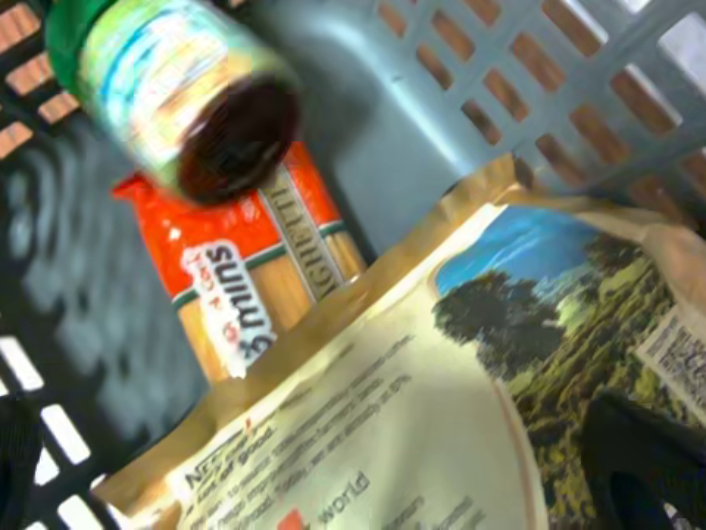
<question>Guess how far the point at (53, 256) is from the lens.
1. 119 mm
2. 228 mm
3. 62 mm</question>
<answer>2. 228 mm</answer>
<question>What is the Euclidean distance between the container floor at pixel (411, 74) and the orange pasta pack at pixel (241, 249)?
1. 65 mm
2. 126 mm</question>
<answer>2. 126 mm</answer>
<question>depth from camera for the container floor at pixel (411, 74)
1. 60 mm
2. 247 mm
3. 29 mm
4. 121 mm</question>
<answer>2. 247 mm</answer>
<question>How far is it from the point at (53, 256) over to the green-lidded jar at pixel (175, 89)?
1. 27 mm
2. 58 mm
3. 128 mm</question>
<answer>3. 128 mm</answer>
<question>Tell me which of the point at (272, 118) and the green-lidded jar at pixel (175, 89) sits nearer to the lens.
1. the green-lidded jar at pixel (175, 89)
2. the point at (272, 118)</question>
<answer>1. the green-lidded jar at pixel (175, 89)</answer>
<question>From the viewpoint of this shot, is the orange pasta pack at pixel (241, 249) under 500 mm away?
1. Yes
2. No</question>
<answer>1. Yes</answer>
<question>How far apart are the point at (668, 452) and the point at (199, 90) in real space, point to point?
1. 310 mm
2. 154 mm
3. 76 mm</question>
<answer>2. 154 mm</answer>
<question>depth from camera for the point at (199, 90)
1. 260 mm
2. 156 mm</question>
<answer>2. 156 mm</answer>
